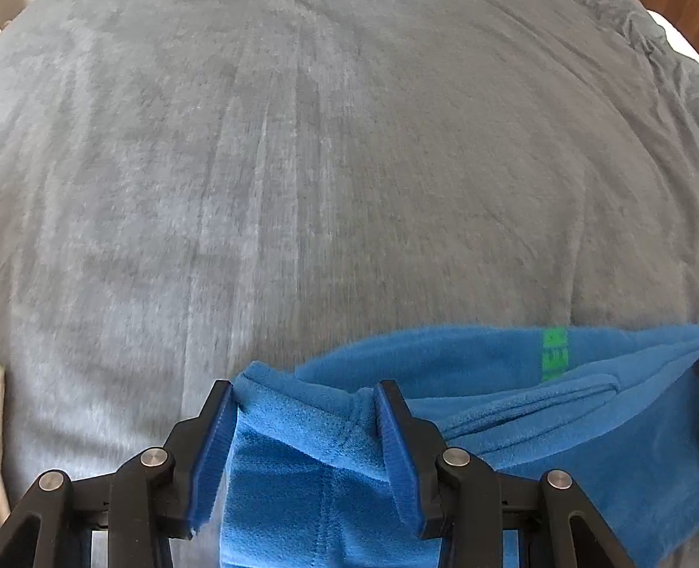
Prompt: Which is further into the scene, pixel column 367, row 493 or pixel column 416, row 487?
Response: pixel column 367, row 493

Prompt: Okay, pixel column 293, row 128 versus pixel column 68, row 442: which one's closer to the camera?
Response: pixel column 68, row 442

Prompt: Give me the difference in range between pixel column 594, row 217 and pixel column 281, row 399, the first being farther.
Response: roughly 0.119 metres

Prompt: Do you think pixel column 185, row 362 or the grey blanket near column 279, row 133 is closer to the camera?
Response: pixel column 185, row 362

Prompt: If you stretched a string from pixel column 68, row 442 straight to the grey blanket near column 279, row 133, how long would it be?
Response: roughly 0.239 metres

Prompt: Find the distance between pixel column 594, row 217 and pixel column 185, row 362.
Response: roughly 0.297 metres

